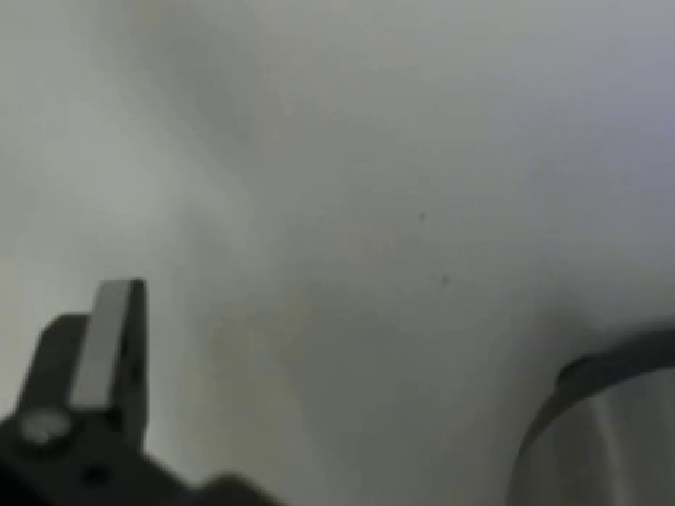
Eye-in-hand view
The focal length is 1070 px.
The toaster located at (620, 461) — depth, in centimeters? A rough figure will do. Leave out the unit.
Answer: 19
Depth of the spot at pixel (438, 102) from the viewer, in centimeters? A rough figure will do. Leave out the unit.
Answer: 19
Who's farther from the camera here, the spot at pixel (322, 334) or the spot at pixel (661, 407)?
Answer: spot at pixel (322, 334)
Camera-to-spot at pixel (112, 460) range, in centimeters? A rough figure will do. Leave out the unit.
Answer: 11
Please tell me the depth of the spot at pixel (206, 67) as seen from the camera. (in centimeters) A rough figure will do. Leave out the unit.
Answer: 19
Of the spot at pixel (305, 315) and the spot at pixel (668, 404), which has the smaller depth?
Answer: spot at pixel (668, 404)
